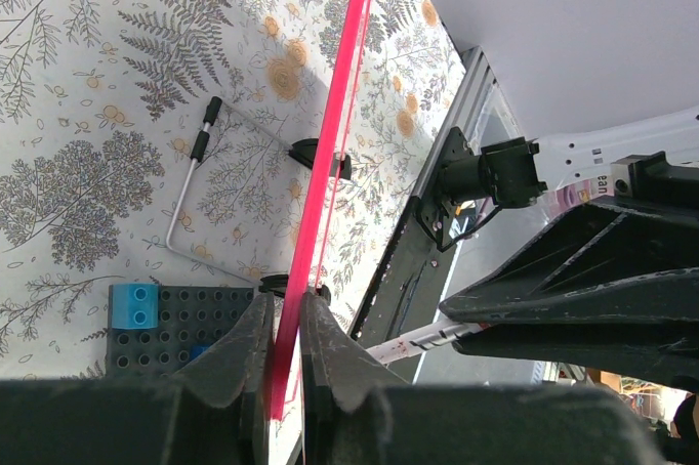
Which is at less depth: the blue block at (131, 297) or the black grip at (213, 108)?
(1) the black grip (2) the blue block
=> 2
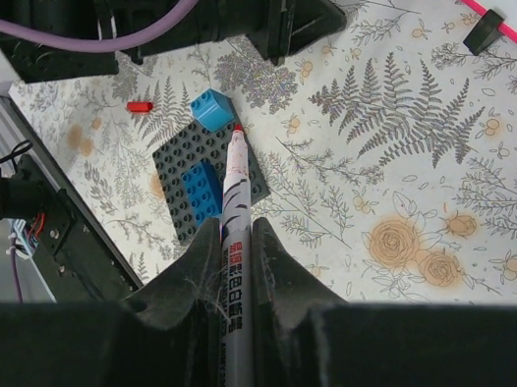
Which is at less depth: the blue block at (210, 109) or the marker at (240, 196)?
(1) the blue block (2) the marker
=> 2
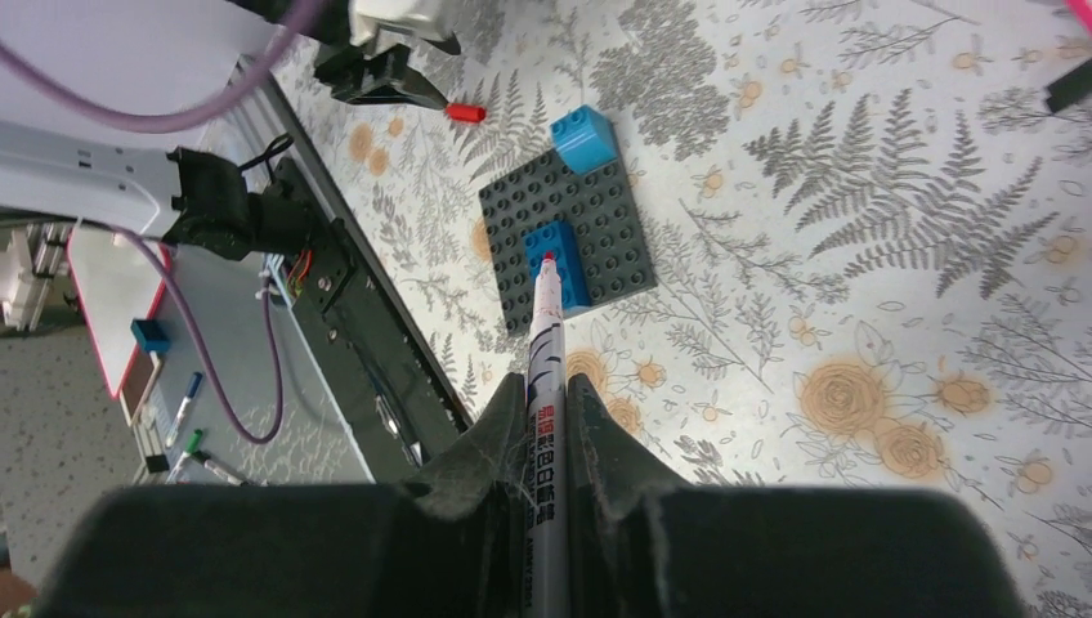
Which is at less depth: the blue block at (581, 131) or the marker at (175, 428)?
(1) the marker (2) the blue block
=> 2
